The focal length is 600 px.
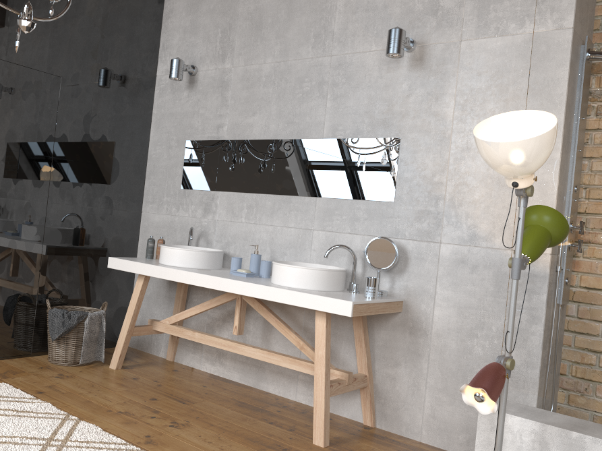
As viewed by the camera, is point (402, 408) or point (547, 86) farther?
point (402, 408)

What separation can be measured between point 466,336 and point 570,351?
35.7 inches

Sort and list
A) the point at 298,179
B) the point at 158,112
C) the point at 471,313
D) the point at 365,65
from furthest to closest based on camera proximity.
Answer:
the point at 158,112, the point at 298,179, the point at 365,65, the point at 471,313

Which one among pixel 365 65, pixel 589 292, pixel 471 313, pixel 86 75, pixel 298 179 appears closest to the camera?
pixel 589 292

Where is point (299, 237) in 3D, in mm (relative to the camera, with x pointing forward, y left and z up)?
(3907, 9, -79)

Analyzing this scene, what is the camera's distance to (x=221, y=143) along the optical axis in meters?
4.38

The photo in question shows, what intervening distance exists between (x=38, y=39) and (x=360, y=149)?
235 centimetres

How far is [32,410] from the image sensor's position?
3.09 meters

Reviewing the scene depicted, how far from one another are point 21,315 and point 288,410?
1993 millimetres

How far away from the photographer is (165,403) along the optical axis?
349 centimetres

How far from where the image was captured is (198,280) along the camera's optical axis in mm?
3631

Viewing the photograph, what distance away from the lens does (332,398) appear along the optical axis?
3.68 meters

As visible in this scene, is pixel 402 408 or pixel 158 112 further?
pixel 158 112

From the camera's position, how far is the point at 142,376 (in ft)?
13.2

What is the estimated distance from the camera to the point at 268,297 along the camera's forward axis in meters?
3.30

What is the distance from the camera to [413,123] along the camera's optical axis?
11.4 feet

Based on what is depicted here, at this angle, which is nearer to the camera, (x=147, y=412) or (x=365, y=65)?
(x=147, y=412)

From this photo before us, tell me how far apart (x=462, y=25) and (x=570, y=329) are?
72.0 inches

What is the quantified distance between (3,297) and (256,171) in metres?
1.92

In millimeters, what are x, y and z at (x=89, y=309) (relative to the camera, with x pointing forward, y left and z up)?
(4373, 1561, -616)

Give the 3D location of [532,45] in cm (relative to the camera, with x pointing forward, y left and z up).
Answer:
(249, -96, 74)

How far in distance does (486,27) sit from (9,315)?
3.53 meters

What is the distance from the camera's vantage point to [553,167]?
7.89ft
